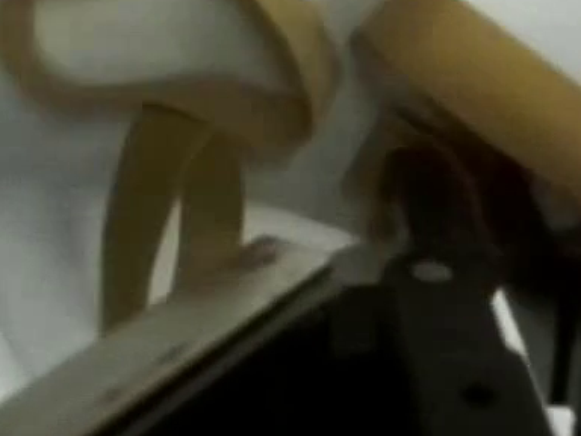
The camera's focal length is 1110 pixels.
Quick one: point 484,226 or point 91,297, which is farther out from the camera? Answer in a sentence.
Looking at point 91,297 and point 484,226, the one further back is point 91,297.

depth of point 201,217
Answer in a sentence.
In camera coordinates, point 201,217 has a depth of 180 millimeters.

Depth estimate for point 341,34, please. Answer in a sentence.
Seen from the camera, point 341,34 lies at a depth of 164 millimeters.

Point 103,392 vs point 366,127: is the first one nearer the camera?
yes

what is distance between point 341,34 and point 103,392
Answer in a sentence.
A string stretched from point 341,34 to point 103,392 would measure 80 millimeters.

